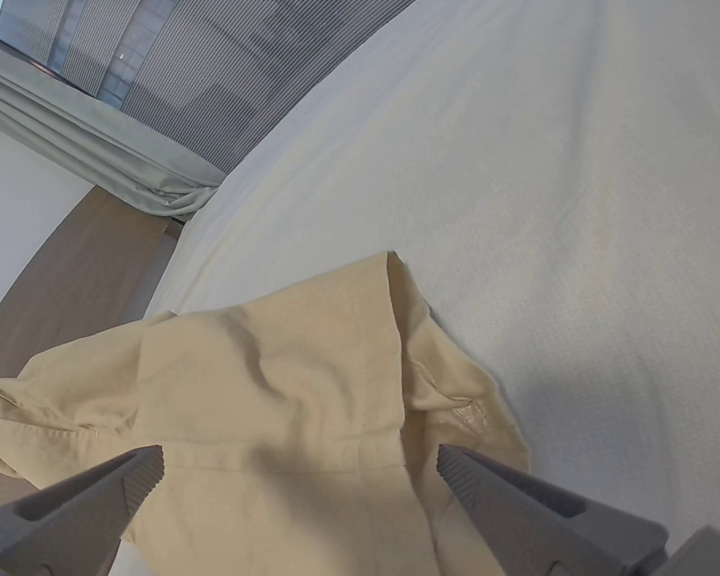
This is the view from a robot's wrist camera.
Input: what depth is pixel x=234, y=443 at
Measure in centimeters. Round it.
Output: 11 centimeters.
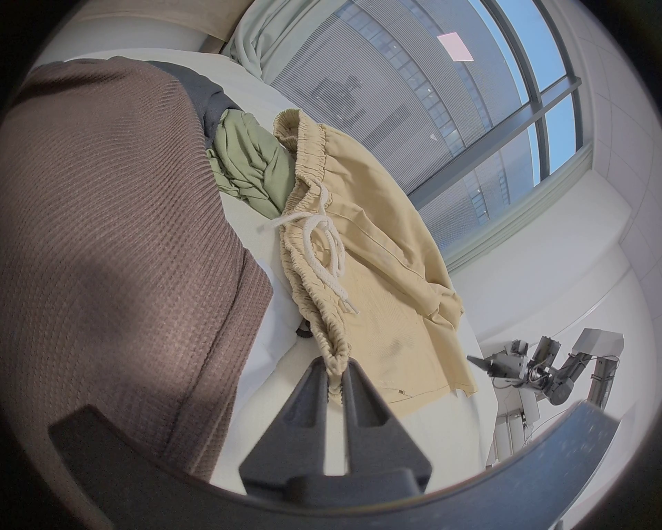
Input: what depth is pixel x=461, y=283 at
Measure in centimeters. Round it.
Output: 182 centimeters.
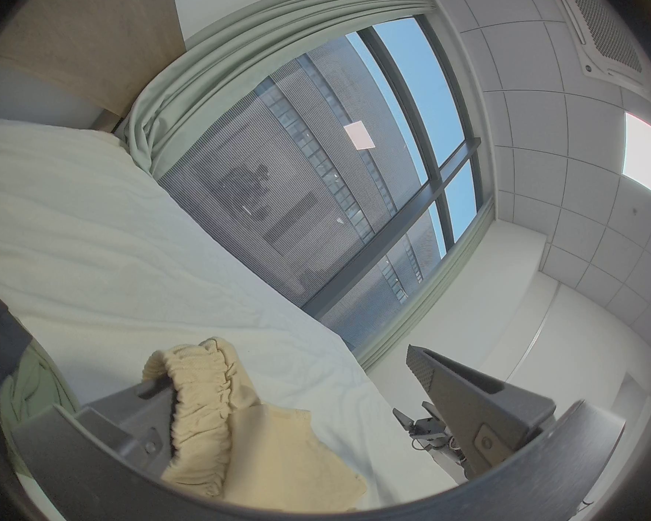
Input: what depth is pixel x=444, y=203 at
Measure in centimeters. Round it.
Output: 163 centimeters.
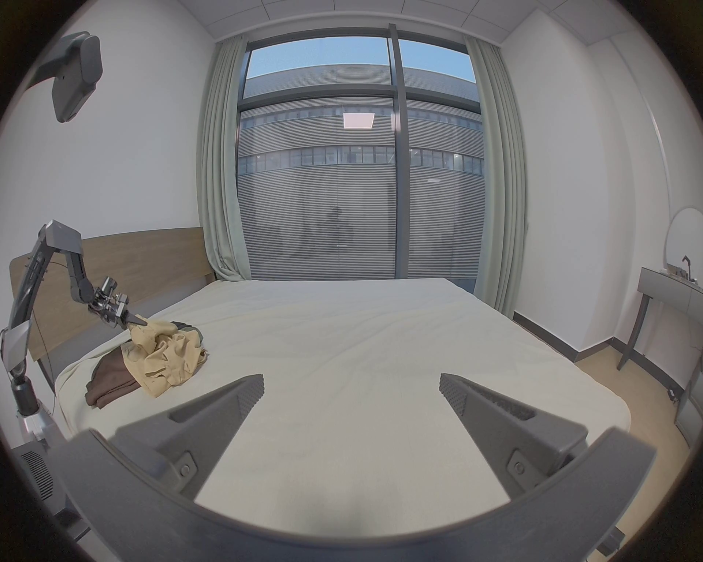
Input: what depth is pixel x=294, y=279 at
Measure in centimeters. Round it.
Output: 164 centimeters.
